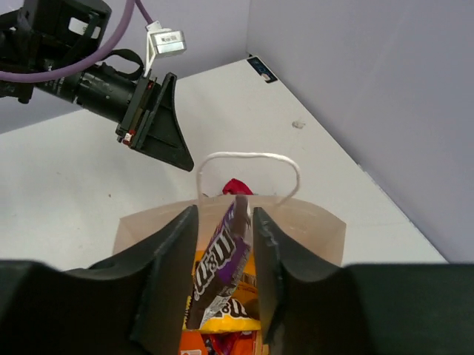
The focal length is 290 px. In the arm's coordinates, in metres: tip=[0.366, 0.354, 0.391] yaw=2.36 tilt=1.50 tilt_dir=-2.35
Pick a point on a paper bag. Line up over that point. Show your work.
Paper bag: at (311, 229)
Where the gripper would land: (213, 327)
Gap right in the image ~ 0.093 m
Gap up in the image ~ 0.060 m
Image right, in the arm's axes = (cos(yaw), sin(yaw)) = (cos(2.36), sin(2.36)) = (-0.710, 0.704)
Image up, in the arm's axes = (-sin(yaw), cos(yaw)) = (-0.704, -0.710)
Move = gap right * image right + gap up * image up = 0.093 * (-0.710, 0.704) + 0.060 * (-0.704, -0.710) = (-0.108, 0.023) m
Goal = tip + move = (0.366, 0.354) + (-0.108, 0.023) = (0.258, 0.377) m
Length of the move = sqrt((-0.108)**2 + 0.023**2) = 0.110 m
Lined up before moving (within 0.02 m)? 0.110 >= 0.02, so no
